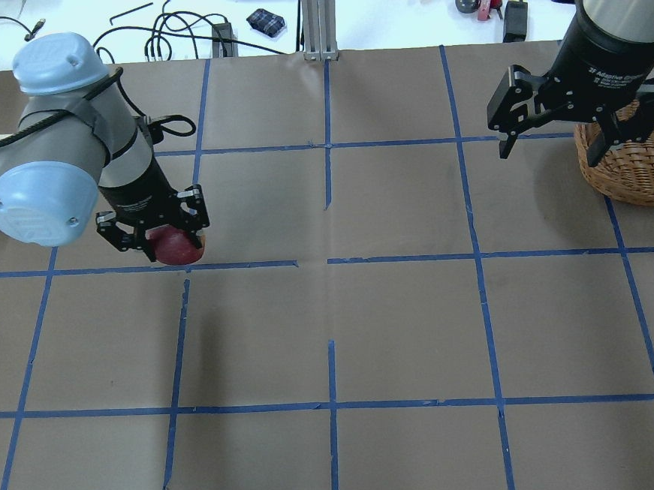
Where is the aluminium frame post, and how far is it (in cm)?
(320, 30), 99.9 cm
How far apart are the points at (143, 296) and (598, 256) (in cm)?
75.5
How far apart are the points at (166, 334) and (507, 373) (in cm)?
53.8
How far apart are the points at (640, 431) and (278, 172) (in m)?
0.705
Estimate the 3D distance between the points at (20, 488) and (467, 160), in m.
0.893
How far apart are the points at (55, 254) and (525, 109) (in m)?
0.789
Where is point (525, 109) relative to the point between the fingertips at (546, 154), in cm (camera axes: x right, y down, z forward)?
-4.2, -3.3, -5.2
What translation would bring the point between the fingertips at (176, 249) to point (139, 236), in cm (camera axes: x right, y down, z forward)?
-2.9, -1.4, -7.0
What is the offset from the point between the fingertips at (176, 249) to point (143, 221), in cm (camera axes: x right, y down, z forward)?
-1.6, -3.1, -9.4
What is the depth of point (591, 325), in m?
0.817
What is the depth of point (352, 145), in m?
0.981
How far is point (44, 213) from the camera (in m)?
0.424
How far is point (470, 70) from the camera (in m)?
1.039
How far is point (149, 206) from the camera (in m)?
0.619
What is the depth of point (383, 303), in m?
0.846
